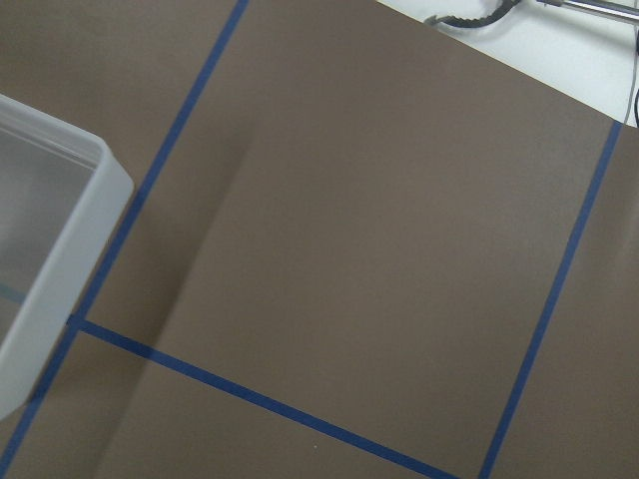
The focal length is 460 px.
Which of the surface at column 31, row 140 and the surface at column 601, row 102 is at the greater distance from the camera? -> The surface at column 601, row 102 is further.
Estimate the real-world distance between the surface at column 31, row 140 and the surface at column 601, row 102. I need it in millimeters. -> Just about 620 mm.
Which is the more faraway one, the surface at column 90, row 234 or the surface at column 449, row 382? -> The more distant is the surface at column 449, row 382.
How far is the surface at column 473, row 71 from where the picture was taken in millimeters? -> Close to 471 mm.
